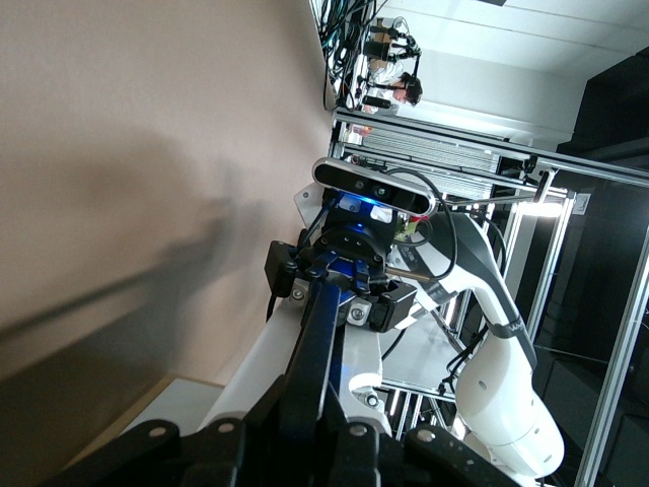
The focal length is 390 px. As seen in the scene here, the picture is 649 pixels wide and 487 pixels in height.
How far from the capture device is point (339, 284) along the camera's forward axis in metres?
0.29

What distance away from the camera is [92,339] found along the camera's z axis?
0.880ft

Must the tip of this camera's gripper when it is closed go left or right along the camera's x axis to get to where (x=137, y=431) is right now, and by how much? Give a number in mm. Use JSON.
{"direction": "left", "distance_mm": 44}

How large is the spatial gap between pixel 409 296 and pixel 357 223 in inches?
3.39

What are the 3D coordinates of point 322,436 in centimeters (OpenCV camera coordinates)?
(-0.1, 5.8, 12.1)

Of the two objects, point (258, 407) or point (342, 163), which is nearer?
point (258, 407)

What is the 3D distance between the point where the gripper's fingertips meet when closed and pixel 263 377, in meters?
0.03

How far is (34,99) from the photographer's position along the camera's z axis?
183 millimetres

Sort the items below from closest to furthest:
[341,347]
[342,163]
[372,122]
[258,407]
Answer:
[258,407] < [341,347] < [342,163] < [372,122]

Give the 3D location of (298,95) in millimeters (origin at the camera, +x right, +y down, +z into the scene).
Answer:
(-56, -292, 753)

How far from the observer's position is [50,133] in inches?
7.70

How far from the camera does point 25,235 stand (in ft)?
0.64

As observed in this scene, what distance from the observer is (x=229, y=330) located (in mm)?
616

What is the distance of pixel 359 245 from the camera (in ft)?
1.09

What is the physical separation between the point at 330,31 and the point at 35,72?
0.79 metres

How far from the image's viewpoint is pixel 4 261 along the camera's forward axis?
0.608 ft

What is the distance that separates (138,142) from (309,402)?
0.23m

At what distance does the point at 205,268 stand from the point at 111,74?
259 millimetres

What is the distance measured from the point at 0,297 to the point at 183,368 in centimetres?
28.6

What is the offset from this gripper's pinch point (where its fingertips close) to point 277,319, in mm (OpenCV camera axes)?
(-22, -17, 89)

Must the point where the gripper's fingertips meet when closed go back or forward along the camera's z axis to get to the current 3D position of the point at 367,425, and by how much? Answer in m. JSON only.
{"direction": "back", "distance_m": 0.047}

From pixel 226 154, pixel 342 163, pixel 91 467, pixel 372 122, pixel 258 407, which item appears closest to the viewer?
pixel 91 467

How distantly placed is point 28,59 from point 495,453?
74.7 centimetres

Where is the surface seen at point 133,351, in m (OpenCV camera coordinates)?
(-0.163, 0.087, 0.328)

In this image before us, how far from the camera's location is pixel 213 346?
0.55 meters

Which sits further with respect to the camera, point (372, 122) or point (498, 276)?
point (372, 122)

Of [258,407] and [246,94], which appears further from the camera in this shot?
[246,94]
